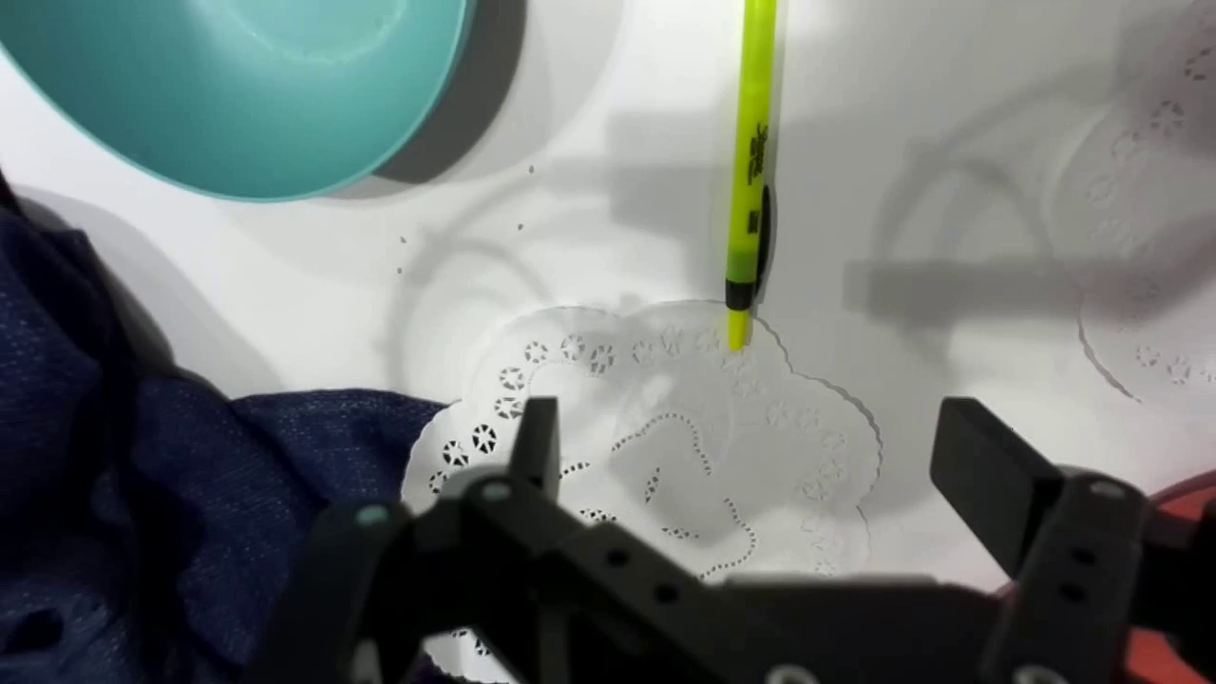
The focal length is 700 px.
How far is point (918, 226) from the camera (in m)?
0.297
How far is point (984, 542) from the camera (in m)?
0.139
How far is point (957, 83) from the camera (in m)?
0.271
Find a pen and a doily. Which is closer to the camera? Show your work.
Pen: pixel (751, 171), depth ≈ 28.6 cm
Doily: pixel (679, 455), depth ≈ 35.5 cm
Depths: 28.6 < 35.5
Closer to the camera: pen
